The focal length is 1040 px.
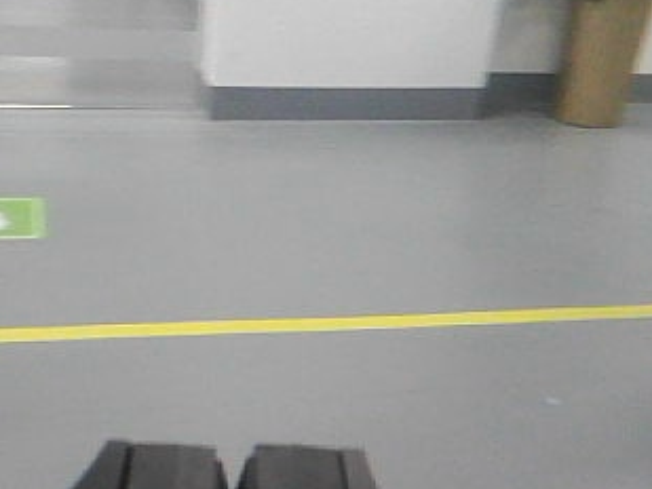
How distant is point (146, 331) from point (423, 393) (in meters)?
0.556

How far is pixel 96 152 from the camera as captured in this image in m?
3.057

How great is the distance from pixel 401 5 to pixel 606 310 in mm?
1533

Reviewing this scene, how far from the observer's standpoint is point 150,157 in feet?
10.120

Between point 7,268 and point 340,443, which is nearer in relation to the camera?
point 340,443

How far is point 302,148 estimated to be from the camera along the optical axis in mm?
3291

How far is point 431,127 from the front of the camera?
3627 mm

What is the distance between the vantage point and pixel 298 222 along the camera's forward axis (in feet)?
8.832

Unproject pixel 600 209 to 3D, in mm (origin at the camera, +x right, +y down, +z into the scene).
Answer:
(749, -94, 3003)

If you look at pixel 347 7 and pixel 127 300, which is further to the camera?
pixel 347 7

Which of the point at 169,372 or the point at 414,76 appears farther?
the point at 414,76

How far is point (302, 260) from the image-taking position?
2.469m

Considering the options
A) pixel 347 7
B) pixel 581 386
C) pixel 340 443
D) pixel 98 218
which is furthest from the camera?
pixel 347 7

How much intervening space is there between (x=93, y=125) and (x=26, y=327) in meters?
1.403

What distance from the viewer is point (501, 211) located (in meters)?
2.909

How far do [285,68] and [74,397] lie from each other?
75.37 inches

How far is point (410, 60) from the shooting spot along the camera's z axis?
360.4cm

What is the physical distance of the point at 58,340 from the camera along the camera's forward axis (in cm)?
198.7

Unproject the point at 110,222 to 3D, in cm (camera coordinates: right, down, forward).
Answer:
(-53.5, -5.7, 256.7)

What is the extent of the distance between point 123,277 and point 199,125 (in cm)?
122.8

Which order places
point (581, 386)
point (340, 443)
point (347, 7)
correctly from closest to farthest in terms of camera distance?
point (340, 443), point (581, 386), point (347, 7)

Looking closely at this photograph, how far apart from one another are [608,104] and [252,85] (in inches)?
50.04

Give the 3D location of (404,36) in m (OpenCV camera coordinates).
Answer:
(0.254, -0.691, 3.568)
